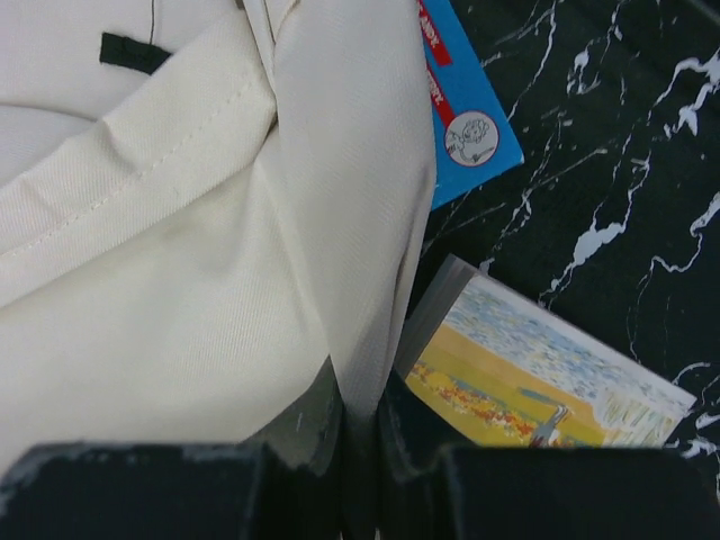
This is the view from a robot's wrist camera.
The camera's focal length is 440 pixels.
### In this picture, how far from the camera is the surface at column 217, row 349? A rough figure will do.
163 mm

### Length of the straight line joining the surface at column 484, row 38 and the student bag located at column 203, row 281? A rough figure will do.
143 mm

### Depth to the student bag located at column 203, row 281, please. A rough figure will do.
160 mm

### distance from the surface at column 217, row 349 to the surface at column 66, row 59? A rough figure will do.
114 mm

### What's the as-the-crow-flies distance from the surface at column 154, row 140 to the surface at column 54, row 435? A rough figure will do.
124 mm

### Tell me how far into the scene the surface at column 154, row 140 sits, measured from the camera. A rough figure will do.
146 mm

